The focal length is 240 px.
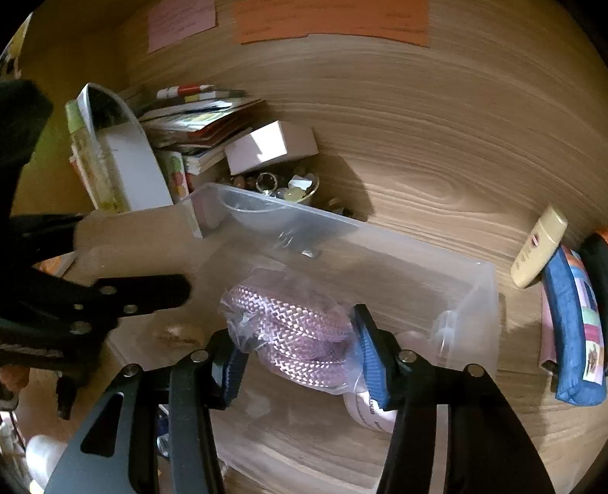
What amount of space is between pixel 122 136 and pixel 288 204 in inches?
8.34

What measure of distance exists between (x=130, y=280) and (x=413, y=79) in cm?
26.5

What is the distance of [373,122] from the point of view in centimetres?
21.6

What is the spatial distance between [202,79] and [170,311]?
29.2cm

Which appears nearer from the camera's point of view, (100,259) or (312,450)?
(100,259)

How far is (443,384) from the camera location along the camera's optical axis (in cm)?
6.4

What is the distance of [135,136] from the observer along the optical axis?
177 mm

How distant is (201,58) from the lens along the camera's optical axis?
0.728 feet

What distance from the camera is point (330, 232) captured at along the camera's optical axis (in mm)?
181

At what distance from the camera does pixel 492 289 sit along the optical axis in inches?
4.46

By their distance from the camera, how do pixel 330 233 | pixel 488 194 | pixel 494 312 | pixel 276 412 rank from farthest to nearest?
pixel 488 194, pixel 330 233, pixel 276 412, pixel 494 312

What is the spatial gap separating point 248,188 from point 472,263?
0.207 meters

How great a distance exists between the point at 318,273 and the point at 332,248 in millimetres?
35

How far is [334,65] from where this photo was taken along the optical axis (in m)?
0.189

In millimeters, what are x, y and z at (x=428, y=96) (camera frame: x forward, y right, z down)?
(174, 119, -144)

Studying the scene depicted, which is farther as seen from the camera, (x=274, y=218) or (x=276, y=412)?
(x=274, y=218)

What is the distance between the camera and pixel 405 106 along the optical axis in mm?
190

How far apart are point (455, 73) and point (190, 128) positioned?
25.0 centimetres

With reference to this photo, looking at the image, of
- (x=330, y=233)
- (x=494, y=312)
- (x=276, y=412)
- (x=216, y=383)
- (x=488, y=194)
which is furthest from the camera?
(x=488, y=194)

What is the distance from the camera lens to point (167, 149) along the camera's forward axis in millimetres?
205

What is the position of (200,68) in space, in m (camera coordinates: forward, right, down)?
(0.233, -0.136, -0.240)

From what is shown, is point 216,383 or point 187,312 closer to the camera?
point 216,383

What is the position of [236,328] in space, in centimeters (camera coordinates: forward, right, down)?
(8.6, -2.6, 3.1)
